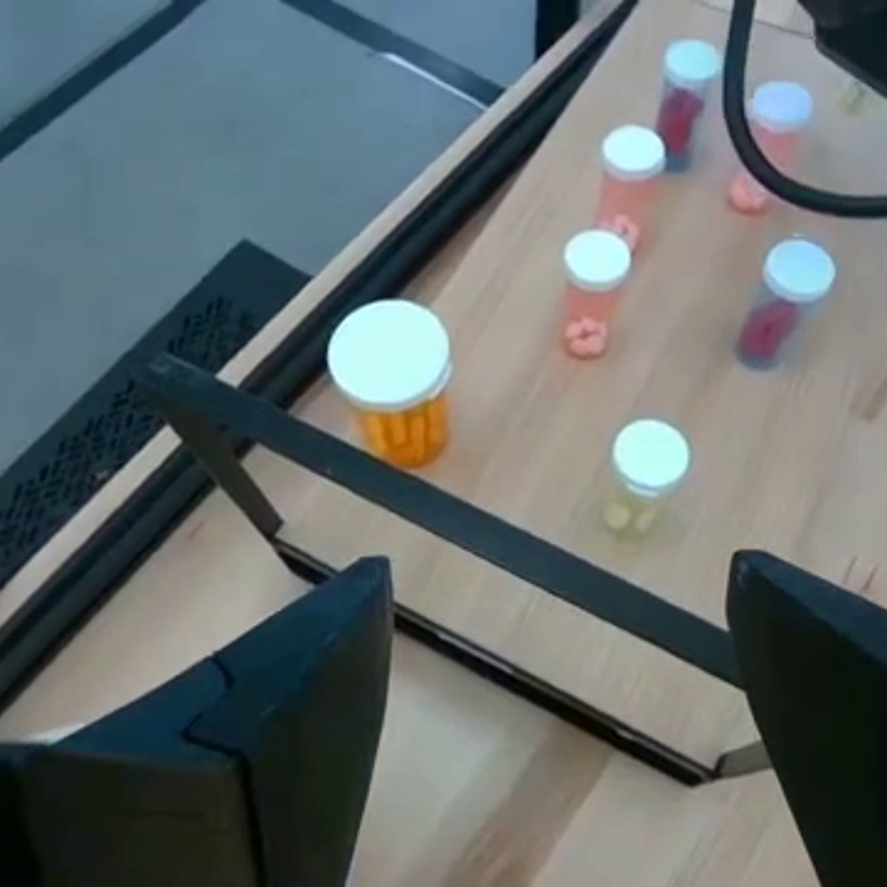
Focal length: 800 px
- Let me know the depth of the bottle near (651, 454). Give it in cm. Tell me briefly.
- About 28.3 cm from the camera.
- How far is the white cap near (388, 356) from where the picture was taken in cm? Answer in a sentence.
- That's 29.8 cm.
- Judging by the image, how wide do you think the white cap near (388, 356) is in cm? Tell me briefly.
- Just about 4.5 cm.
